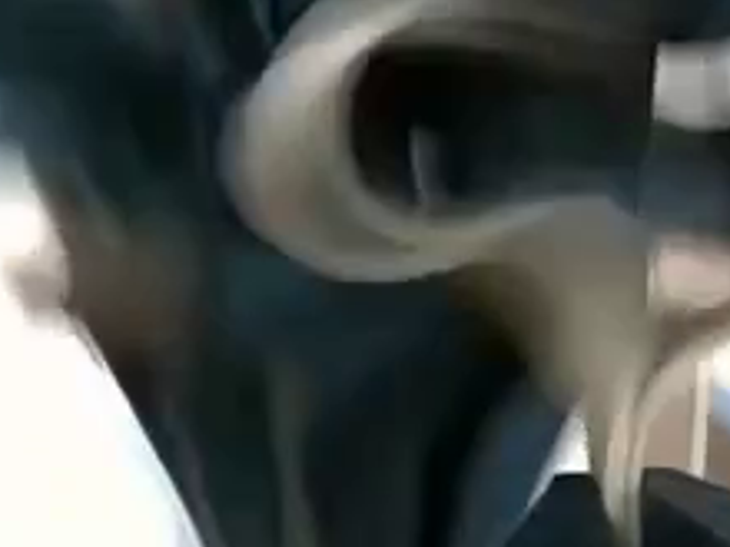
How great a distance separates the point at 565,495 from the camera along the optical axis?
0.311ft

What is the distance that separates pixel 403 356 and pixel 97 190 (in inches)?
1.46

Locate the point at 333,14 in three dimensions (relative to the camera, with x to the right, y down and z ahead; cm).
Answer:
(-0.3, -2.5, 10.5)

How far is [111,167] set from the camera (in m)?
0.112

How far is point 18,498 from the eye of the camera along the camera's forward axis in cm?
30.1

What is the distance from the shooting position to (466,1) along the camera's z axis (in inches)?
4.09

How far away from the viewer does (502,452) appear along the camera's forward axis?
0.413ft

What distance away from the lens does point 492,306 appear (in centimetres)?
12.2

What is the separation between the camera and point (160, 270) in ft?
0.396

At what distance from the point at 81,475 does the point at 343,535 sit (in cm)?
20.0

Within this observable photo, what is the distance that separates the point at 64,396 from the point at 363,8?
9.65 inches

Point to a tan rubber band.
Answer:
[336,144]

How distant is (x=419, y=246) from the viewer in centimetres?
11.5

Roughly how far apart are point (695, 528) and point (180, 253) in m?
0.063

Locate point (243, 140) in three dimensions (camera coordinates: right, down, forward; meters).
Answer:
(-0.011, -0.013, 0.109)
